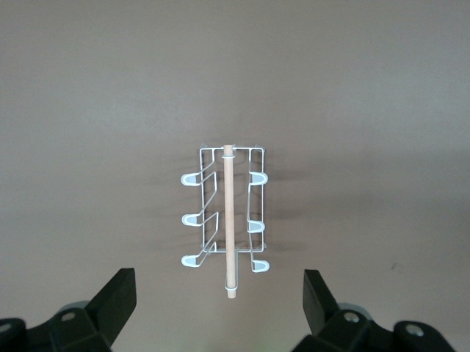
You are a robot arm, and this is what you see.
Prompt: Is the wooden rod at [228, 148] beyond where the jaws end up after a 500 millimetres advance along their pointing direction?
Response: No

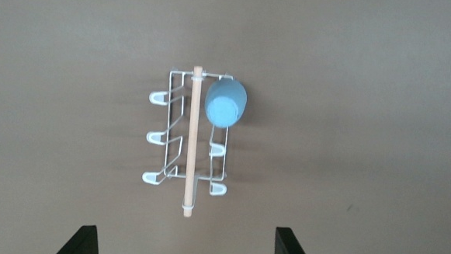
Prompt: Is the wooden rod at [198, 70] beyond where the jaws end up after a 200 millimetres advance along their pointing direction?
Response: Yes

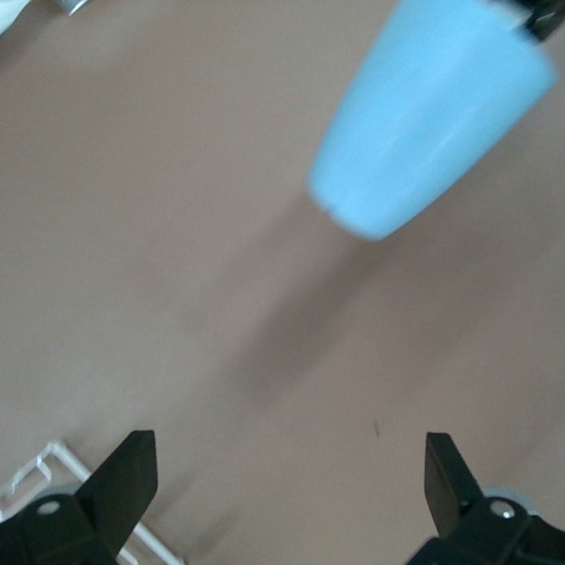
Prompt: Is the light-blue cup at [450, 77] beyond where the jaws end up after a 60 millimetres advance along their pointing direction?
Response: Yes

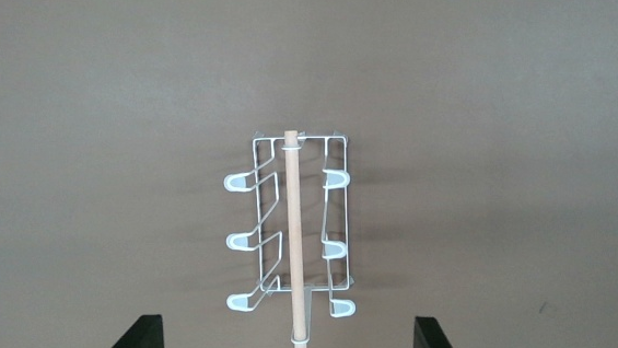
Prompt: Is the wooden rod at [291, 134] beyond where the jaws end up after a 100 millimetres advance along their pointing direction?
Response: Yes

